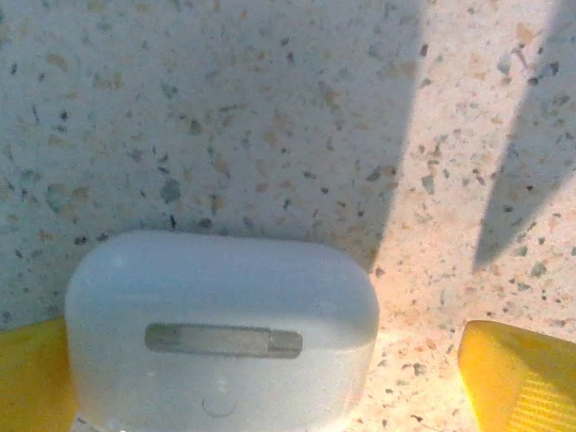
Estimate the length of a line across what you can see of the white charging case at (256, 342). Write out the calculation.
Actual span ≈ 5.5 cm
Endpoints: (68, 333), (372, 348)
Span in the image = √((372 − 68)² + (348 − 333)²) = 304 px
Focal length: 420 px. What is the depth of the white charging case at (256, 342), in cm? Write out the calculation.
Distance from the camera = focal length × actual span ÷ span in the image = 420 × 5.5 ÷ 304 = 7.6 cm
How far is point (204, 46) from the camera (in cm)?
7.9
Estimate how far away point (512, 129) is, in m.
0.09
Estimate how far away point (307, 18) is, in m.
0.08
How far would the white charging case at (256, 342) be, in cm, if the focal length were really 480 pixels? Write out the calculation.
Distance from the camera = focal length × actual span ÷ span in the image = 480 × 5.5 ÷ 304 = 8.7 cm
